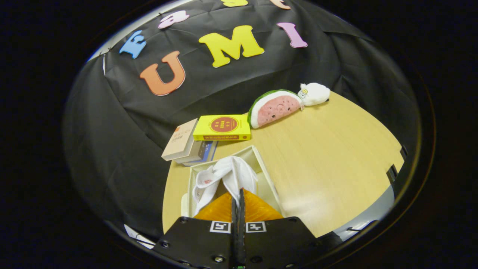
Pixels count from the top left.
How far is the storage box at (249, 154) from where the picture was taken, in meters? 0.30 m
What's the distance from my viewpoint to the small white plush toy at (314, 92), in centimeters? 51 cm
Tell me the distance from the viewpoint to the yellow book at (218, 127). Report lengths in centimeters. 56 cm
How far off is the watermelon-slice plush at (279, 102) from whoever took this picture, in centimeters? 53 cm
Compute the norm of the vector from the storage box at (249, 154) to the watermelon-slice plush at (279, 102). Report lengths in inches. 14 in
